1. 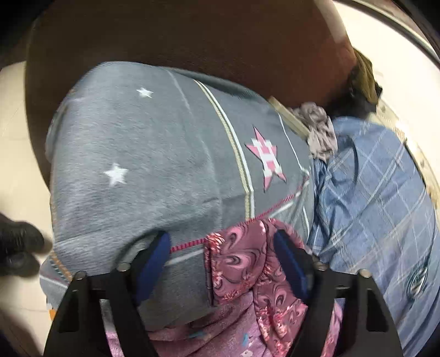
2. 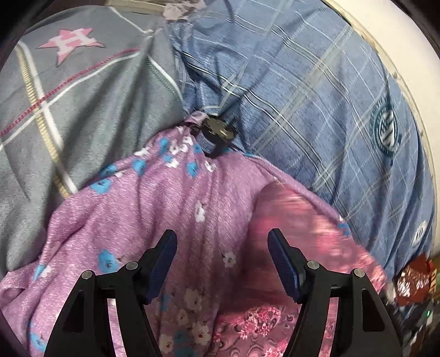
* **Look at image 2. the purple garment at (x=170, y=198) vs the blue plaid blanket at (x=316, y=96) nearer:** the purple garment
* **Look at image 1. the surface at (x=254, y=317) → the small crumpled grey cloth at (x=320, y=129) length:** 55.3 centimetres
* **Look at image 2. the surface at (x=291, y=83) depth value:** 26.9 centimetres
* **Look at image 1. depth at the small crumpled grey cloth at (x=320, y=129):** 47.4 centimetres
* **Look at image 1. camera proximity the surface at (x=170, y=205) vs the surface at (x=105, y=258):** the surface at (x=105, y=258)
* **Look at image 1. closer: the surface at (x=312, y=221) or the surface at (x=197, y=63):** the surface at (x=197, y=63)
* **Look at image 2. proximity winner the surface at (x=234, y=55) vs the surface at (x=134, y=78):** the surface at (x=134, y=78)
